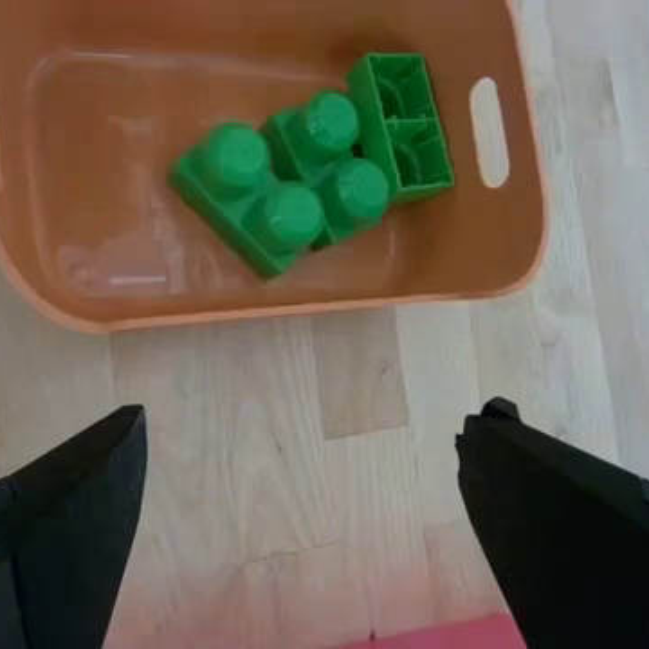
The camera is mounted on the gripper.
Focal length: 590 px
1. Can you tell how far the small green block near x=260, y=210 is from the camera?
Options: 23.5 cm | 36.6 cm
23.5 cm
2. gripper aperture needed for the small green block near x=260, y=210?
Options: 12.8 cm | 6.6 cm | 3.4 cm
3.4 cm
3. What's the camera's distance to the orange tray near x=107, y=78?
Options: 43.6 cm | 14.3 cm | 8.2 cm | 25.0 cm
25.0 cm
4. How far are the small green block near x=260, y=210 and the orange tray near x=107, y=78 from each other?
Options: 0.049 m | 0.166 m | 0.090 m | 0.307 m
0.090 m
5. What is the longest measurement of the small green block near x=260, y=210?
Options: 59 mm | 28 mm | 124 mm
59 mm
